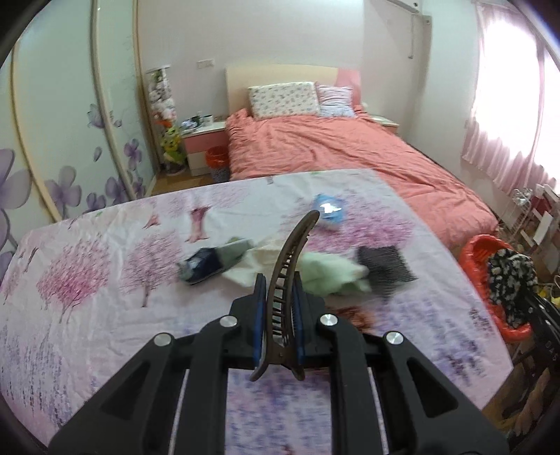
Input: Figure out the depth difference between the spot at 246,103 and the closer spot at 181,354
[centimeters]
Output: ~176.2 cm
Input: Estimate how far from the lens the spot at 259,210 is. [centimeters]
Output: ~39.1 cm
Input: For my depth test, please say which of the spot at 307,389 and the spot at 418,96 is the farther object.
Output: The spot at 418,96
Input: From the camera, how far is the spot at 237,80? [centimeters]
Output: ~167.2 cm
